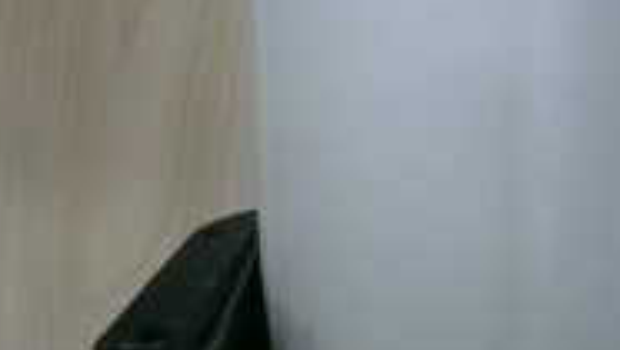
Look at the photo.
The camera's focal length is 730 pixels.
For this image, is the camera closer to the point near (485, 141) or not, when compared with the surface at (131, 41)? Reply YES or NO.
YES.
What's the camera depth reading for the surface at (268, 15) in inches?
3.2 inches.
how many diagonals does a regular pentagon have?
five diagonals
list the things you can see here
a big pale grey-white object, a black angular part and a wood-grain surface.
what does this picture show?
it's a blurry close-up of a smooth, pale surface filling the right side, with a dark angular part poking out beside it over light wood grain.
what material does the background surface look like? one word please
wood
